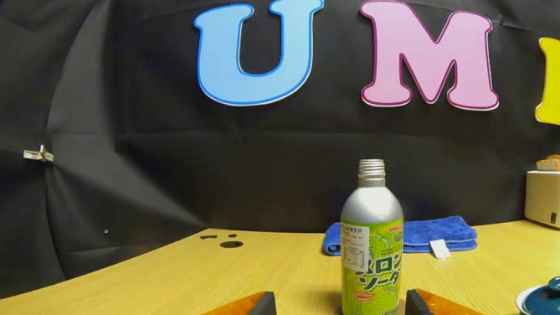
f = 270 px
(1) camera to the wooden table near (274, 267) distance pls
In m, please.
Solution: 0.446 meters
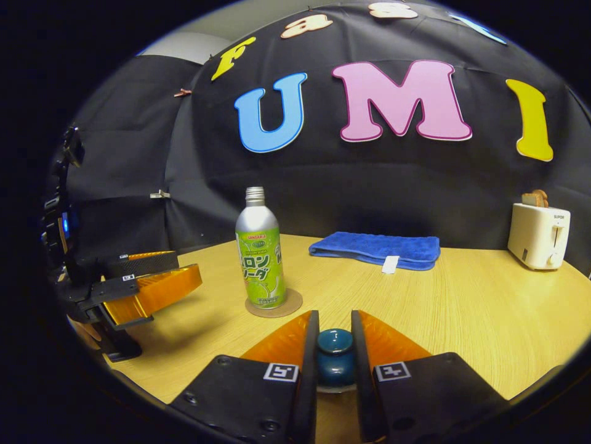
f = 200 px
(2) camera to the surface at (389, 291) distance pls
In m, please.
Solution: 0.299 meters
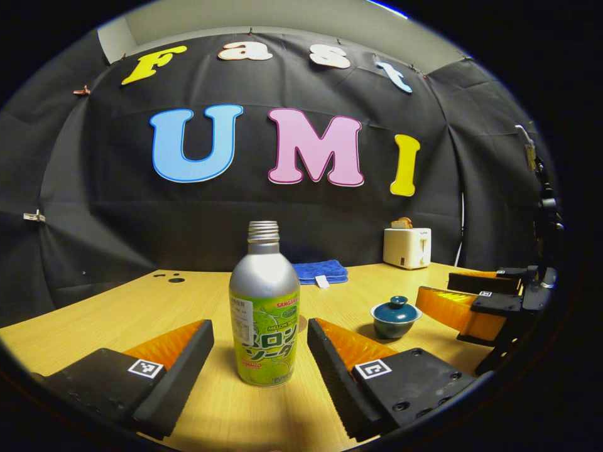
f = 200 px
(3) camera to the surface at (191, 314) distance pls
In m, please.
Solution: 0.323 meters
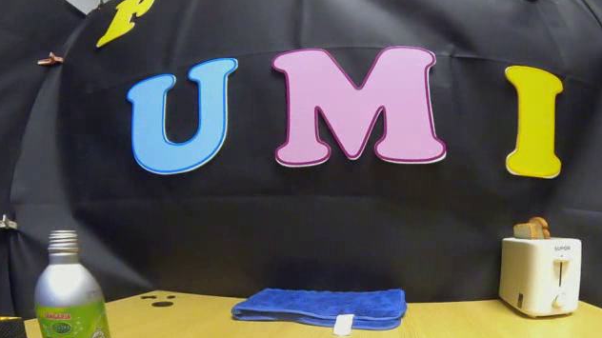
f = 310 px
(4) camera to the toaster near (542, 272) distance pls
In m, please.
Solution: 0.388 meters
